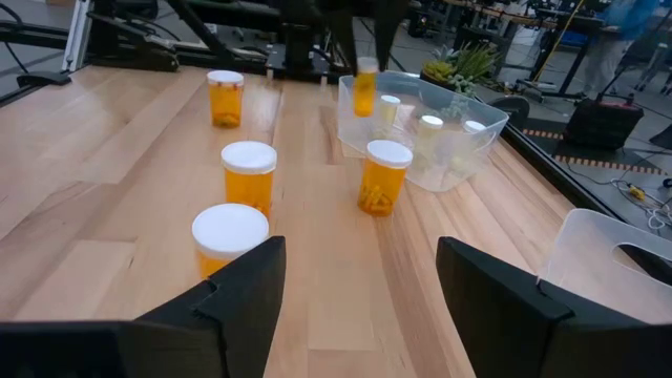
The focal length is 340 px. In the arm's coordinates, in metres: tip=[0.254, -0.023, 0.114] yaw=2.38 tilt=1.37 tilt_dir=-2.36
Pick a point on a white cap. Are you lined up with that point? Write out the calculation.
White cap: pixel (248, 155)
Spot straight below the gripper: below the image
Gap right in the image ≈ -0.076 m
Gap up in the image ≈ 0.177 m
Image right, in the arm's axes = (cos(yaw), sin(yaw)) = (cos(2.38), sin(2.38)) = (-0.724, 0.690)
Image up, in the arm's axes = (-sin(yaw), cos(yaw)) = (-0.690, -0.724)
Move = gap right × image right + gap up × image up = -0.076 × (-0.724, 0.690) + 0.177 × (-0.690, -0.724) = (-0.067, -0.181) m
New position = tip + move = (0.254, -0.023) + (-0.067, -0.181) = (0.187, -0.204) m
Length of the move = √((-0.067)² + (-0.181)²) = 0.193 m
Lined up (within 0.02 m)? 0.193 ≥ 0.02, so no
